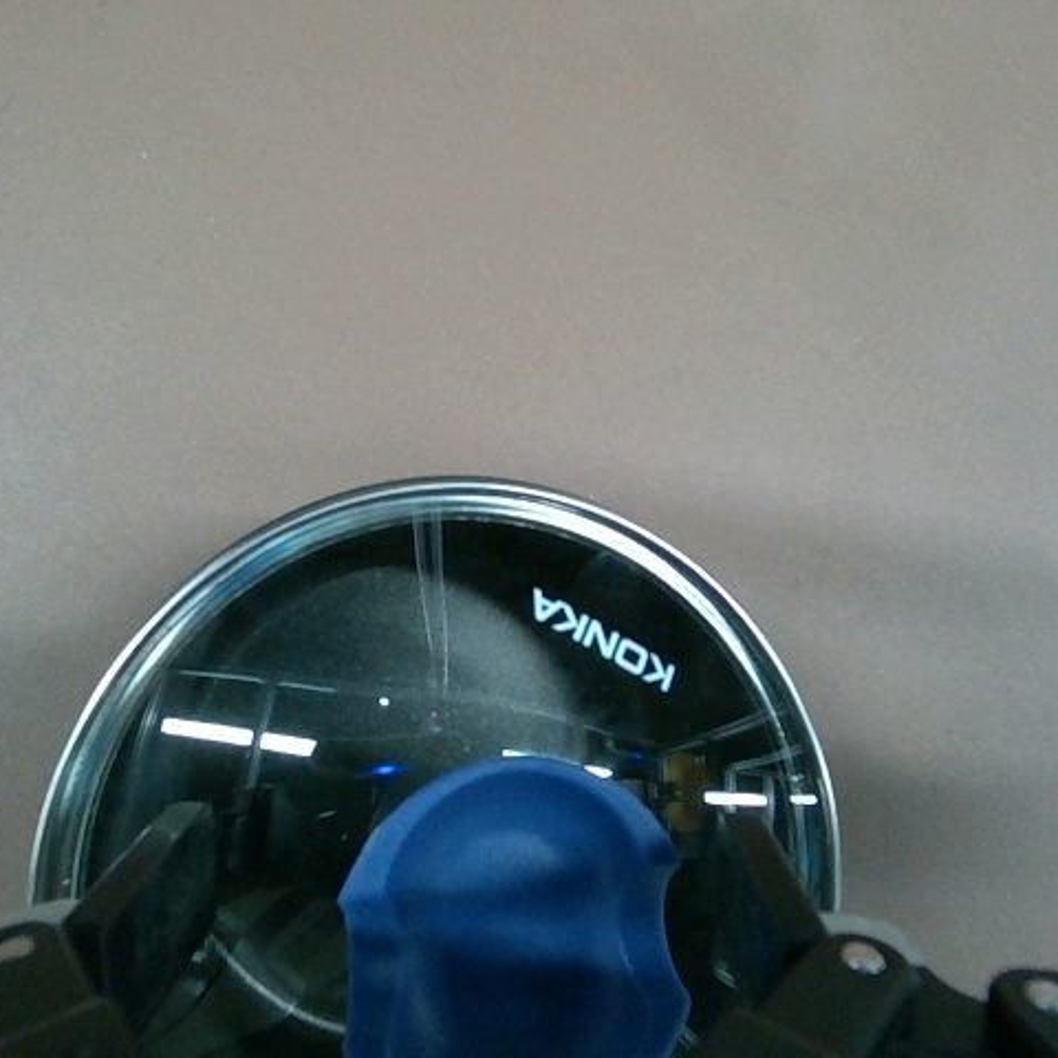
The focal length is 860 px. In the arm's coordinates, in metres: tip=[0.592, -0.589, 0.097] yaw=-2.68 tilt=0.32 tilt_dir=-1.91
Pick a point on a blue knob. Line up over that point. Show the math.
Blue knob: pixel (514, 904)
Spot straight below the gripper: (466, 861)
Offset right in the picture ≈ 0.005 m
Offset up in the picture ≈ -0.004 m
Picture right, in the arm's axes = (cos(yaw), sin(yaw)) = (cos(-2.68), sin(-2.68)) = (-0.895, -0.445)
Picture up, in the arm's axes = (-sin(yaw), cos(yaw)) = (0.445, -0.895)
Move = offset right × picture right + offset up × picture up = 0.005 × (-0.895, -0.445) + (-0.004) × (0.445, -0.895) = (-0.006, 0.001) m
New position = tip + move = (0.592, -0.589) + (-0.006, 0.001) = (0.586, -0.588) m
Distance to move = √((-0.006)² + 0.001²) = 0.006 m
Already lined up (within 0.02 m)? 0.006 < 0.02, so yes
